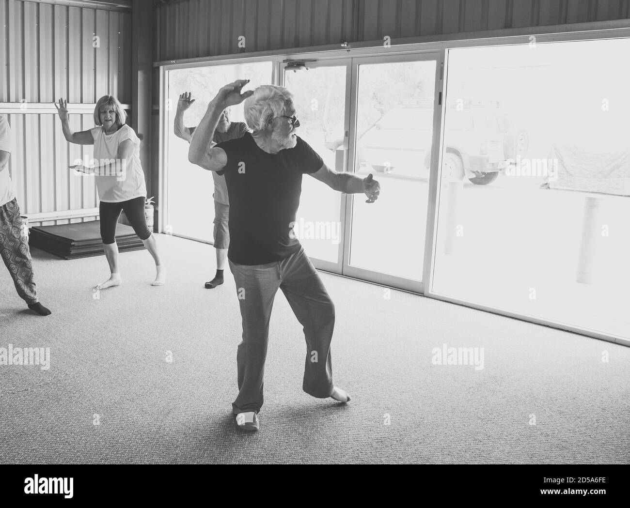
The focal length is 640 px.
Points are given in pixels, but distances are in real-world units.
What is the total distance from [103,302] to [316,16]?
343 centimetres

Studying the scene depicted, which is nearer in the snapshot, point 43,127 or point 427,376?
point 427,376

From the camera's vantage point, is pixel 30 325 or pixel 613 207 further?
pixel 613 207

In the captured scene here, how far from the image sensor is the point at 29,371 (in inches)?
152

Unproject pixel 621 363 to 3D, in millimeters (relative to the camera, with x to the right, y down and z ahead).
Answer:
(2055, 738, 4262)

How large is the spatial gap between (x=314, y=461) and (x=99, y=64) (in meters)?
6.73

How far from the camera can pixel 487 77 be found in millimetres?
6434

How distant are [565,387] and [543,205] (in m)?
3.92

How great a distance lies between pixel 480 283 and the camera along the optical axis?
625cm

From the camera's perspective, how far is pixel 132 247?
735 centimetres

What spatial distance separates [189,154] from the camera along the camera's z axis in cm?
282

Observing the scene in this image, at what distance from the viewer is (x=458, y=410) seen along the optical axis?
3479mm

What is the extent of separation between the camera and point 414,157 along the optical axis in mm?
6129

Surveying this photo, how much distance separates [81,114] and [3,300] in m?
3.45

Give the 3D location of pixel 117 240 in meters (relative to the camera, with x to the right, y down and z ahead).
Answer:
(-2.24, -0.15, 7.21)

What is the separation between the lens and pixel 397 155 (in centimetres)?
618

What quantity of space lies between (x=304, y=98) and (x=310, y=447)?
4.56 meters

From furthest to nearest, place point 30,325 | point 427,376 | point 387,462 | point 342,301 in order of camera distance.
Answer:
point 342,301, point 30,325, point 427,376, point 387,462

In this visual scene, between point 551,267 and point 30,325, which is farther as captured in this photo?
point 551,267

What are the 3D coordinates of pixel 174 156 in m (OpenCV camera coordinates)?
(-1.91, -1.33, 8.61)

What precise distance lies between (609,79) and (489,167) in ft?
4.68

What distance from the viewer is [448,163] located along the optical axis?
647cm

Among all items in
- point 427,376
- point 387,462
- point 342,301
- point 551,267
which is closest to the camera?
point 387,462
